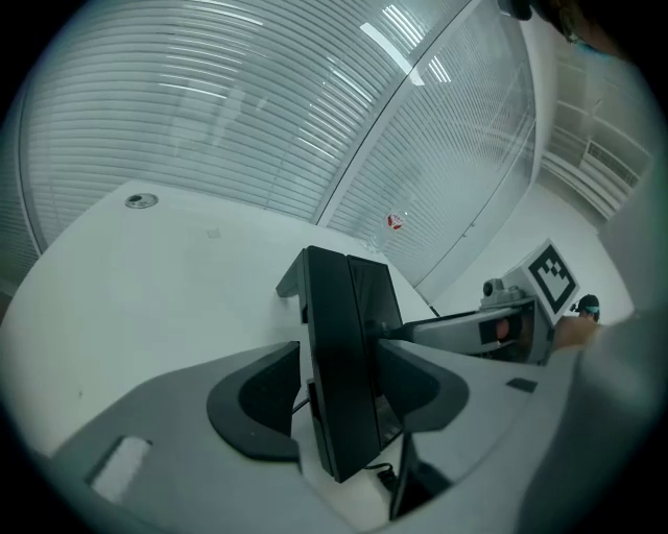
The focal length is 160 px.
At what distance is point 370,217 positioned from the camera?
578mm

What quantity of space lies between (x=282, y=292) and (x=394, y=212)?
427mm

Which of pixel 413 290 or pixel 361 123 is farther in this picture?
pixel 413 290

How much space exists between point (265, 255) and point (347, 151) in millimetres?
366

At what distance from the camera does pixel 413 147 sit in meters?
0.430

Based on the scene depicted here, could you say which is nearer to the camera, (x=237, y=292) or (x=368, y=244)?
(x=237, y=292)

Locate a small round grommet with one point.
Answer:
(140, 199)

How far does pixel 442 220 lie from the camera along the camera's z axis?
0.764 metres

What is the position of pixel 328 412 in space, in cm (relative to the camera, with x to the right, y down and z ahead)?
(-0.4, 7.8, 6.6)

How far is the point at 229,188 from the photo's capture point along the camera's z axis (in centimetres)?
32.8

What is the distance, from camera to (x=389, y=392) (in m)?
0.071

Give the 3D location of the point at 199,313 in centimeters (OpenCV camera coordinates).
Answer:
(-15.0, 5.2, 14.0)

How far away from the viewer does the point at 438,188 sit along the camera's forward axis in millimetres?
596

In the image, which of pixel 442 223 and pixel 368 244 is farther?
pixel 442 223

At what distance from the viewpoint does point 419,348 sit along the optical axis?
6.6 centimetres

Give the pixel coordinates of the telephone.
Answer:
(340, 313)

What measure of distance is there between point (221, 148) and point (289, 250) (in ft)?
0.962

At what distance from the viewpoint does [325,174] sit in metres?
0.415

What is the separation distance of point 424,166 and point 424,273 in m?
0.837
